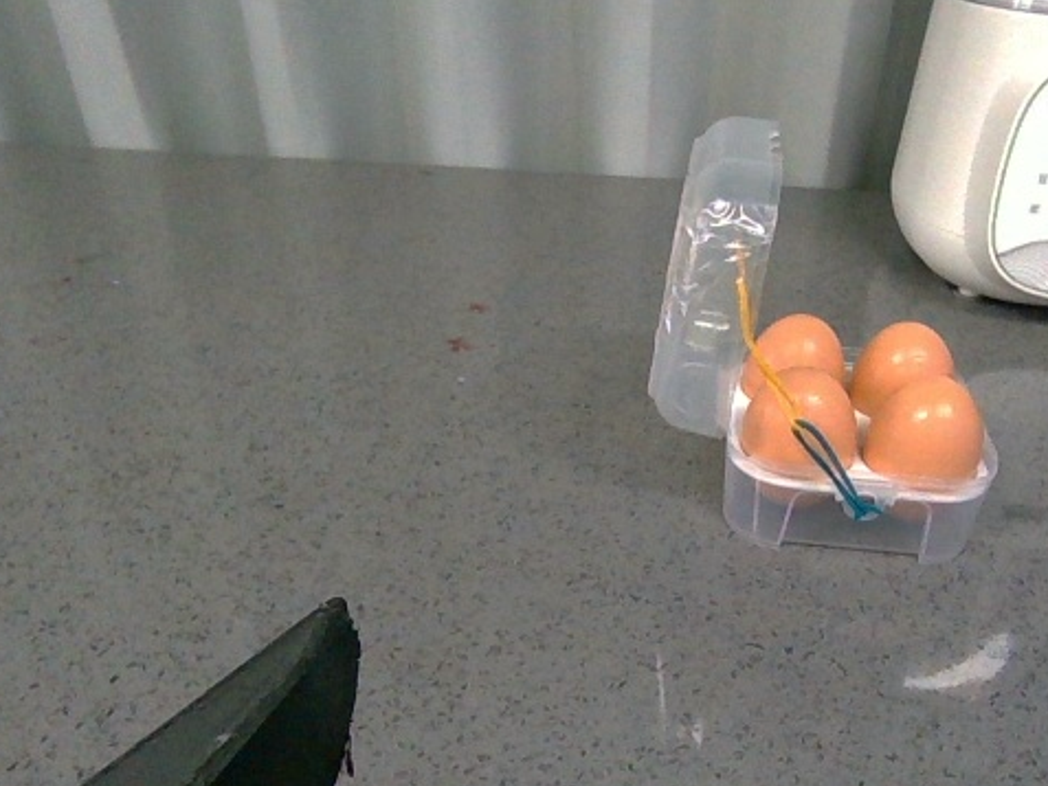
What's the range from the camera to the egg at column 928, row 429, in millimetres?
308
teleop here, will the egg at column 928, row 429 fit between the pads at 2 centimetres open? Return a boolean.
False
